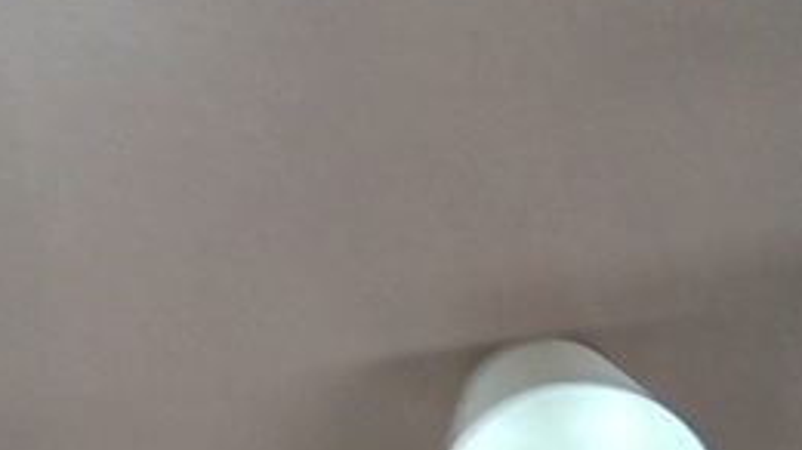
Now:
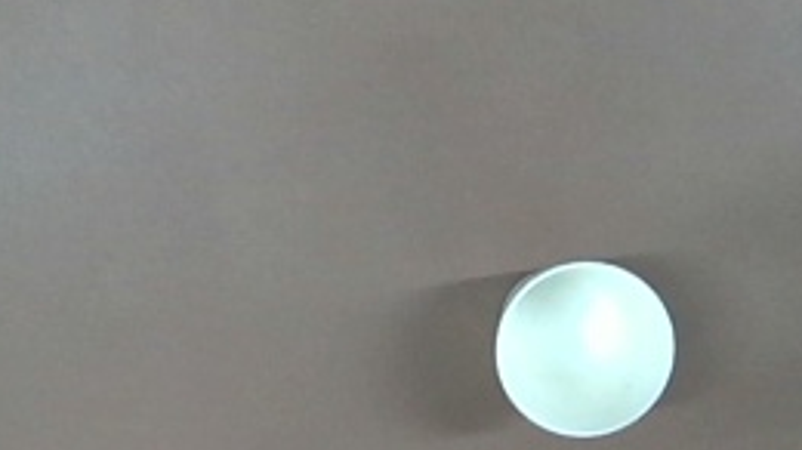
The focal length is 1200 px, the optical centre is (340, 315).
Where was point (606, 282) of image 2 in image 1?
[607, 409]
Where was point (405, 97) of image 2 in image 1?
[317, 79]
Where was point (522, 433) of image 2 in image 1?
out of view
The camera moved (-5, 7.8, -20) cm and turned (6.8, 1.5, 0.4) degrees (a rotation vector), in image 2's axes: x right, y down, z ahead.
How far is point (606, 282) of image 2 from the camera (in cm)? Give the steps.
Same point in image 1: (607, 409)
Lens distortion: small
Without the rotation = (607, 409) rotated by (-6.8, -1.5, -0.4) degrees = (579, 552)
Parallax in y = 552 - 282 = 270 px
Pixels from centre = 552 - 315 = 237 px
Depth = (focal length × move down - pixels from centre × move ahead) / parallax = (1200 × 7.8 - 237 × (-20)) / 270 = (9360 - (-4740)) / 270 = 14100 / 270 = 52.2 cm
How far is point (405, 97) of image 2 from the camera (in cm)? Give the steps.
Same point in image 1: (317, 79)
Lens distortion: small
Without the rotation = (317, 79) rotated by (-6.8, -1.5, -0.4) degrees = (285, 224)
Parallax in y = 224 - 97 = 127 px
Pixels from centre = 224 - 315 = -91 px
Depth = (focal length × move down - pixels from centre × move ahead) / parallax = (1200 × 7.8 - (-91) × (-20)) / 127 = (9360 - 1820) / 127 = 7540 / 127 = 59.4 cm
